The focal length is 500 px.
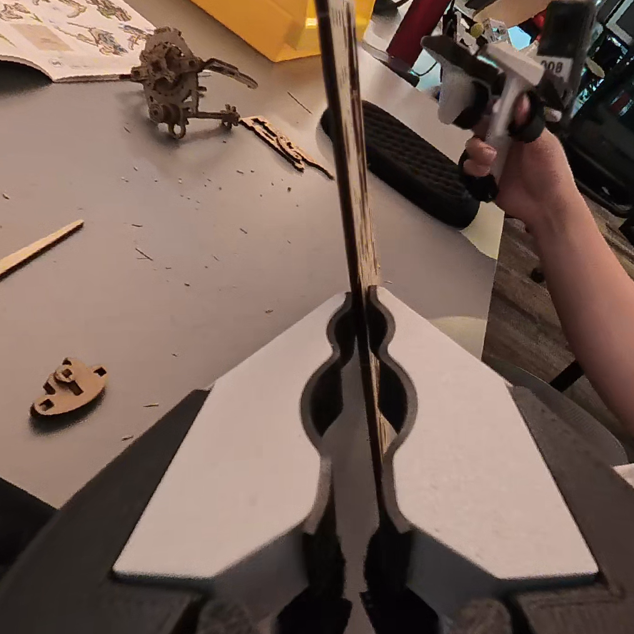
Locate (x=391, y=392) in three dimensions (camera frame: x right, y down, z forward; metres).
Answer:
(0.016, 0.016, 0.100)

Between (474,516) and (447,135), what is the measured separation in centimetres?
69.9

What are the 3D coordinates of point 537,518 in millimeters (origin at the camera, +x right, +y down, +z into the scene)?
(32, 29, 67)

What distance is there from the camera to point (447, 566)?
0.209 ft

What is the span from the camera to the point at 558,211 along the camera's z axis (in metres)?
0.448

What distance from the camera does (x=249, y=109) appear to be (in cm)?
45.7

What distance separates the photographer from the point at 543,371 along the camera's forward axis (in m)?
1.783

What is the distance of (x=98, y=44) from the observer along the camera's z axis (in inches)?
15.94

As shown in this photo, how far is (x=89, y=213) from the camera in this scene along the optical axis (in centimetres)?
28.1

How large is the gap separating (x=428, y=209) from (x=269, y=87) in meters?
0.195

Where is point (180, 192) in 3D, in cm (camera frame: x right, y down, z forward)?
(-8.2, -7.7, 33.0)

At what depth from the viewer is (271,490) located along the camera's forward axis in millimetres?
76

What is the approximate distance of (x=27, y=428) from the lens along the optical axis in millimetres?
192

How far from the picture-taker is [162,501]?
76 millimetres
